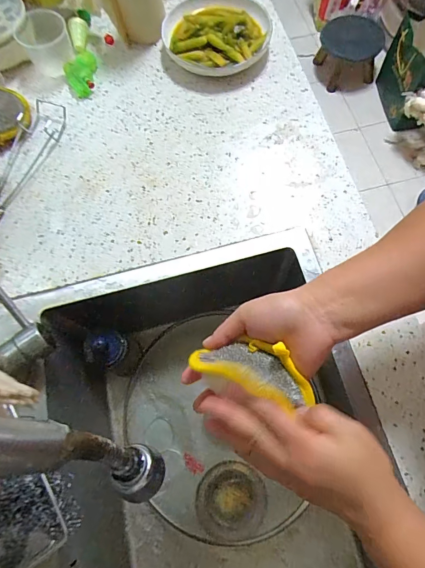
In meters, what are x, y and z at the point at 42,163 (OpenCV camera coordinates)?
(-0.262, -0.188, 0.556)

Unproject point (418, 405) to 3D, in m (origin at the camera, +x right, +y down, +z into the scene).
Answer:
(0.244, 0.143, 0.412)

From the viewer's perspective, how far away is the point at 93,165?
1.804 feet

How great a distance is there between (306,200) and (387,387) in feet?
0.883

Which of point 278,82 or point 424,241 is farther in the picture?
point 278,82

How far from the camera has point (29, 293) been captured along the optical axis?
0.487m

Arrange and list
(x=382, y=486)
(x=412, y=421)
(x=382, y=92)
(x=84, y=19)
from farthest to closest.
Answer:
(x=382, y=92) > (x=84, y=19) > (x=412, y=421) > (x=382, y=486)

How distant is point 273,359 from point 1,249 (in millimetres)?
421

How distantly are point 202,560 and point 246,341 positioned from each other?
1.388 ft

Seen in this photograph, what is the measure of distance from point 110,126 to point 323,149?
0.340 metres

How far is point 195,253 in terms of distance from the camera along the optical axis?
0.491 m

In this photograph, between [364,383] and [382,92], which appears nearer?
[364,383]

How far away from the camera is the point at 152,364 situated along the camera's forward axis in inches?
24.61

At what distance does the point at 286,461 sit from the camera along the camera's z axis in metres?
0.274

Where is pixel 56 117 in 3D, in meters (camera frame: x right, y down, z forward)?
(-0.251, -0.268, 0.576)

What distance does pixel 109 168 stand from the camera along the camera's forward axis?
1.792 ft

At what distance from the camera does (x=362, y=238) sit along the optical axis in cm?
48.2

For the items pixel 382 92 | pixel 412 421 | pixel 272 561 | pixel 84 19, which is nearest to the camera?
pixel 412 421

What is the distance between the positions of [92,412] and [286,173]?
0.494 m

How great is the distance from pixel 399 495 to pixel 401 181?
1.372 m

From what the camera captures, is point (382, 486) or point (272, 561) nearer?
point (382, 486)

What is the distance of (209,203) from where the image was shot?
0.516 metres

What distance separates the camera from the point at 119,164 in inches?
21.52
